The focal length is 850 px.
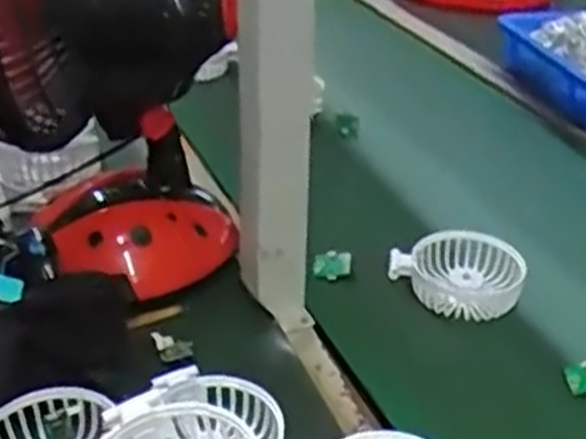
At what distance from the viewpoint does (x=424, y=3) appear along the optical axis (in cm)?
132.8

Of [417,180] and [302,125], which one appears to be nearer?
[302,125]

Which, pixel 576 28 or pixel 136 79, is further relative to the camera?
pixel 576 28

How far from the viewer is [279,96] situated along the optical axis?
0.544 meters

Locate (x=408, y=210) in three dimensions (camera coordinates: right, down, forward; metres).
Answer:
(0.133, -0.010, 0.974)

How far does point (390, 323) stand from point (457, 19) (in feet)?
2.606

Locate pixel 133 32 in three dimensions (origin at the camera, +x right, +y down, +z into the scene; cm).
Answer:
(-10.7, -12.6, 57.2)

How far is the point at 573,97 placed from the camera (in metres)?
0.920

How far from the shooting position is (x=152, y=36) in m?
0.578

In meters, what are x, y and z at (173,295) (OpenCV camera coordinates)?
(-0.091, 0.058, 0.653)

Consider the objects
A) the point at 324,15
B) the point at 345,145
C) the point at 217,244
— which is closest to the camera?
the point at 217,244

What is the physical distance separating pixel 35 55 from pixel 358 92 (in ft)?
1.455

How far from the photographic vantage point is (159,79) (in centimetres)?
59.5

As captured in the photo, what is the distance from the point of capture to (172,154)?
69.9cm

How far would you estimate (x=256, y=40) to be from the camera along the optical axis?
20.82 inches

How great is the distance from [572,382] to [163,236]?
1.059 feet

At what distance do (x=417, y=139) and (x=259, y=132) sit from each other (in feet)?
1.396

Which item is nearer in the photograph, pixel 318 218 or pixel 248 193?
pixel 248 193

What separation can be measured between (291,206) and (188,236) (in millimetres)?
122

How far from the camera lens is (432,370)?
0.729 meters

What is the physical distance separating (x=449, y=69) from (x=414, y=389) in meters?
0.365

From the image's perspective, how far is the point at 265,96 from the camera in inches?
21.27

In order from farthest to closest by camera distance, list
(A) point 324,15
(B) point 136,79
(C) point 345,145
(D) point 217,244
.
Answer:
(C) point 345,145 > (A) point 324,15 > (D) point 217,244 > (B) point 136,79
